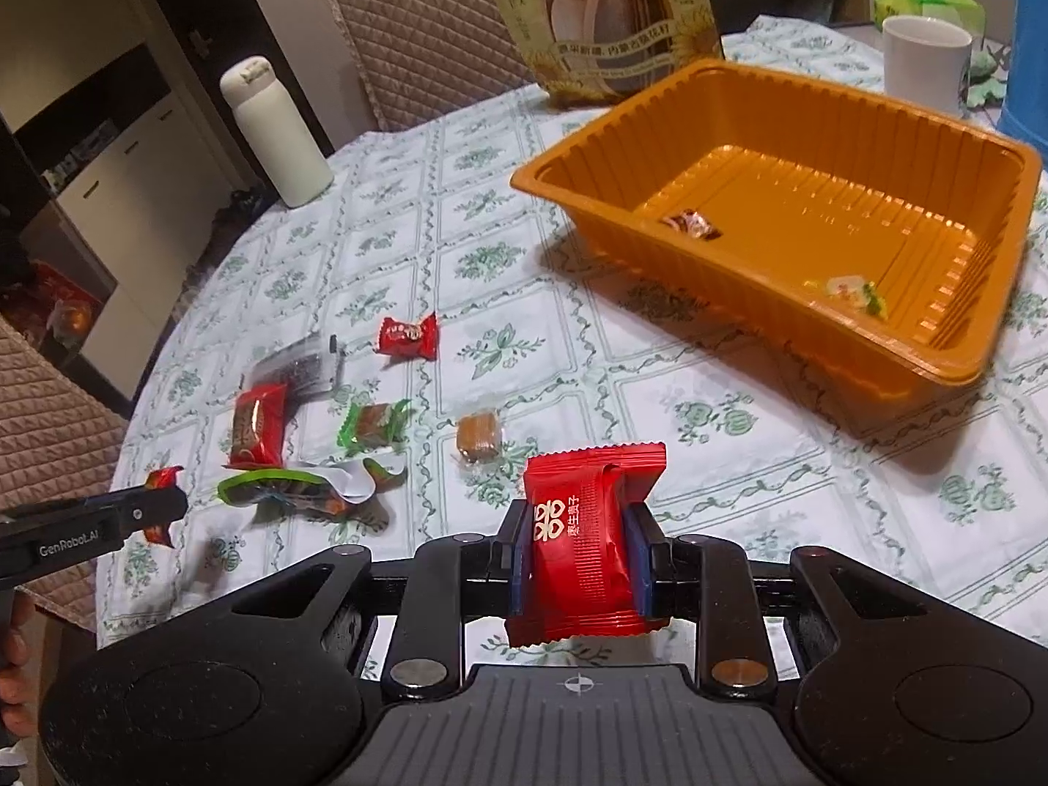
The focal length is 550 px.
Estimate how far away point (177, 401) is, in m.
0.393
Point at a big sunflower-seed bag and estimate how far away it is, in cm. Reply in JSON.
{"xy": [602, 2], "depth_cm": 40.0}
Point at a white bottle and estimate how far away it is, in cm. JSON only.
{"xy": [276, 134], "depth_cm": 49.2}
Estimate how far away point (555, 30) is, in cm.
43.4
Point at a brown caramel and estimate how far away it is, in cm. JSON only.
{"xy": [479, 438], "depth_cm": 27.3}
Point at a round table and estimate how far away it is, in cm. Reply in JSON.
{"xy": [764, 434], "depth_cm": 24.6}
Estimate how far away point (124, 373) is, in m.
1.622
